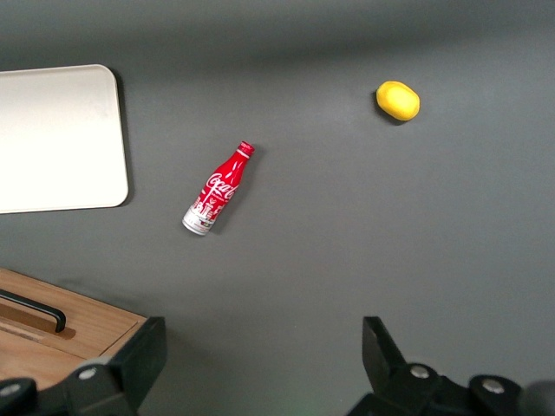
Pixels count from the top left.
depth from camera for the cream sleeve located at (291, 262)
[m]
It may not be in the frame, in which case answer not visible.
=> not visible
is there a yellow lemon here
=> yes
From where this photo was taken, how far away is the red bottle in m? It may not be in the frame, in which case answer not visible.
=> 0.597 m
how far between the point at (440, 137) and the point at (125, 77)
[m]
=> 0.605 m
For this image, determine the depth of the grey table located at (347, 243). [m]
It may not be in the frame, in which case answer not visible.
=> 0.655 m
